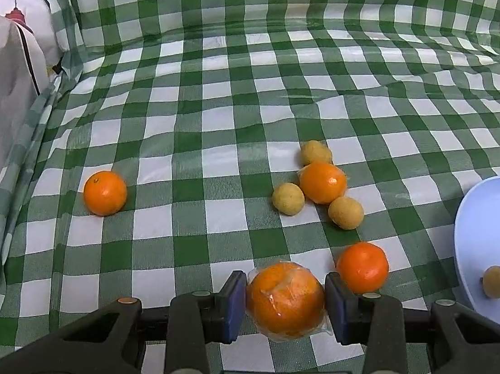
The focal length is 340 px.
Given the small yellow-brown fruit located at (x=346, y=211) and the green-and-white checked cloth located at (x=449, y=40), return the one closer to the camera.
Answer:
The small yellow-brown fruit
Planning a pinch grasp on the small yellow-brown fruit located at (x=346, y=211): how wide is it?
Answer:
2.9 cm
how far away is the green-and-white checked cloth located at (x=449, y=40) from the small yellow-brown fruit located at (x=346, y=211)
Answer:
44.4 cm
